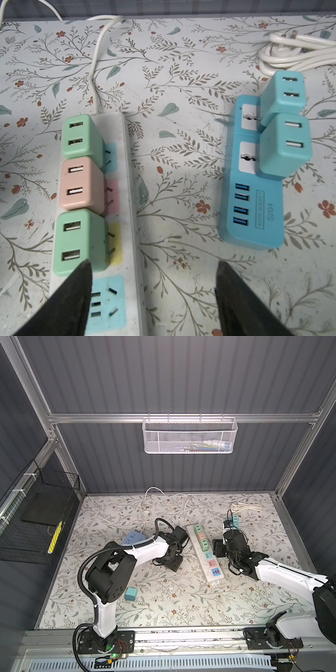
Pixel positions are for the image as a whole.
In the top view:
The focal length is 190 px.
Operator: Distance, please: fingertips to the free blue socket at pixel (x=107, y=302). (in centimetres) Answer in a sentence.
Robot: Distance from the claw tips to the free blue socket at pixel (x=107, y=302) is estimated at 8.9 cm.
